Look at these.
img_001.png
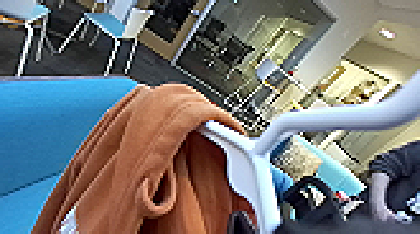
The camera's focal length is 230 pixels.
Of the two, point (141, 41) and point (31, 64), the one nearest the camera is point (31, 64).
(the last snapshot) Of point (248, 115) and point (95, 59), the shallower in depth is point (95, 59).
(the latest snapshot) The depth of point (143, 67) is 2.81 meters.
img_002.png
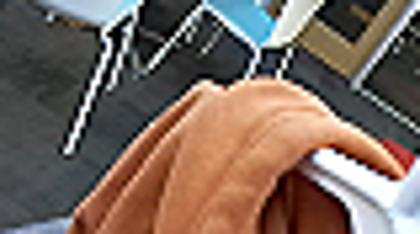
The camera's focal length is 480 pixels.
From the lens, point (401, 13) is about 3.14 meters away.
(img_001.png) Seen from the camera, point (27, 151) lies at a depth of 0.59 meters.
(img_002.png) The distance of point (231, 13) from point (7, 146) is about 1.05 meters.
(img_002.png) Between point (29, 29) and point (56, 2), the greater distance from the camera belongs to point (29, 29).
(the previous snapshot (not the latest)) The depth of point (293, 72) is 3.35 meters.
